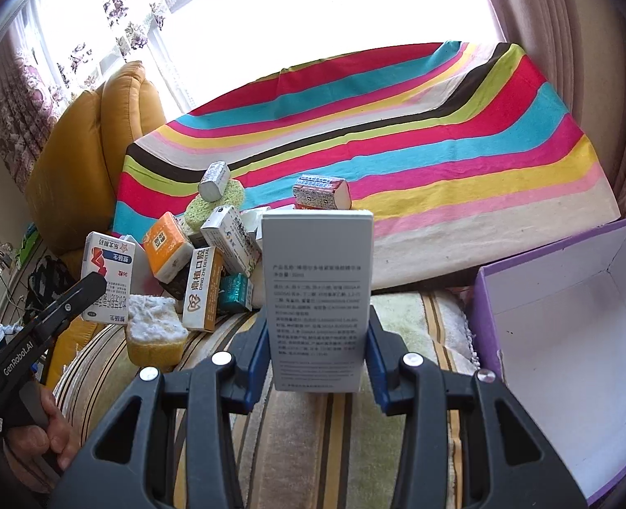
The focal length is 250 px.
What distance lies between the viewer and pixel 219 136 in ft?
1.952

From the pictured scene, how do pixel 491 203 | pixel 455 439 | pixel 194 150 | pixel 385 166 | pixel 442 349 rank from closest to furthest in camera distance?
pixel 455 439 → pixel 442 349 → pixel 491 203 → pixel 385 166 → pixel 194 150

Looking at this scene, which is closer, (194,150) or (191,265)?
(191,265)

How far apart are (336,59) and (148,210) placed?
1.916 ft

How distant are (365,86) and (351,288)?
2.068ft

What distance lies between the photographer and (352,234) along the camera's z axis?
0.087 m

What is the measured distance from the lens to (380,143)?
14.51 inches

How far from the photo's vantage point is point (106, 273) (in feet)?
0.437

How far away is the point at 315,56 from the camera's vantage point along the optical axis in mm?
543

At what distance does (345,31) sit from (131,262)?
709 millimetres

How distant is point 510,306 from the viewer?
15.1 centimetres

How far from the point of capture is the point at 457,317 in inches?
6.90

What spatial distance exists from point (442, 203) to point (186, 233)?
11.44 inches

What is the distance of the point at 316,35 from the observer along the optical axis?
495mm

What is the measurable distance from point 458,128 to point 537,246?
27.3 centimetres

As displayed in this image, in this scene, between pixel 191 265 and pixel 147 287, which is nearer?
pixel 191 265

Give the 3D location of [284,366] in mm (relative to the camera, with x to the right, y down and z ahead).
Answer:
(-12, 49, 102)

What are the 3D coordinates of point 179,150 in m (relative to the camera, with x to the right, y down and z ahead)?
(-0.340, -0.258, 0.538)

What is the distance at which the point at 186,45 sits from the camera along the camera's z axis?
53.8 centimetres

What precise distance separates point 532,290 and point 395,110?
0.455 meters

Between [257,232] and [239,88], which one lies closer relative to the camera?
[257,232]

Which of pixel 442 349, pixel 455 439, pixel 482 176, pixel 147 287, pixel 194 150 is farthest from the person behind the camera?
pixel 194 150

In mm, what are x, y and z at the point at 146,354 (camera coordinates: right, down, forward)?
(-129, 79, 154)
